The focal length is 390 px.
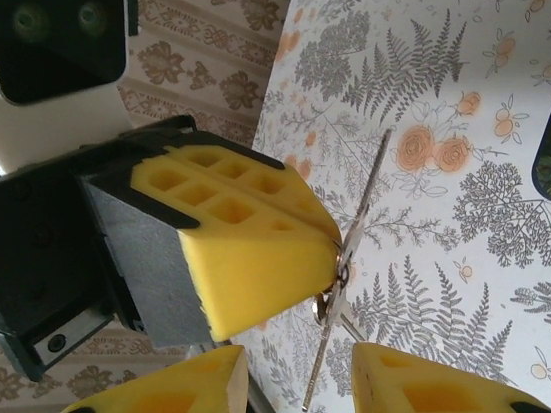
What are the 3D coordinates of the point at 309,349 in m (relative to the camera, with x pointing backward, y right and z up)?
(-0.411, 0.036, -0.152)

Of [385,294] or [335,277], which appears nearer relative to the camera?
[335,277]

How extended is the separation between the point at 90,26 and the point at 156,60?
563mm

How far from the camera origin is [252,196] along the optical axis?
11.1cm

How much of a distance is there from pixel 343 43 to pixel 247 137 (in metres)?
0.302

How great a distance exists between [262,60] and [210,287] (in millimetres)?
670

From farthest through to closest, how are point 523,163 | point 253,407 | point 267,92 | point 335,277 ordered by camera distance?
point 267,92, point 253,407, point 523,163, point 335,277

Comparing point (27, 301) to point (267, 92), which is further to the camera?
point (267, 92)

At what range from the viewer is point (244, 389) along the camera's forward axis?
0.295ft

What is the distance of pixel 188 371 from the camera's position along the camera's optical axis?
77mm

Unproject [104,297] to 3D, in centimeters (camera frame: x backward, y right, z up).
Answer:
(-14.2, -6.1, -3.3)

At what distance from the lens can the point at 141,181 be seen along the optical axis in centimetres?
11.0

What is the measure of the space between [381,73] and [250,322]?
34.6 cm

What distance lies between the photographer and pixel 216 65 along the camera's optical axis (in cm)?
67.4

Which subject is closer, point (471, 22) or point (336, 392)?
point (471, 22)

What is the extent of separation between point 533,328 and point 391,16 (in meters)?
0.315

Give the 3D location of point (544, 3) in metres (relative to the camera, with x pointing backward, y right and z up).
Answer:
(-0.250, 0.179, 0.135)

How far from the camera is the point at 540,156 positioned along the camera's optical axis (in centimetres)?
16.3

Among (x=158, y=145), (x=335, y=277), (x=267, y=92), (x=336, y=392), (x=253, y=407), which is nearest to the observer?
(x=335, y=277)

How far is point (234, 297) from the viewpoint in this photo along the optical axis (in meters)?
0.101

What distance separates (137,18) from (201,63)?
22.22 inches

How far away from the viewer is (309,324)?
419mm

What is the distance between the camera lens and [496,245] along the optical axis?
0.250 m
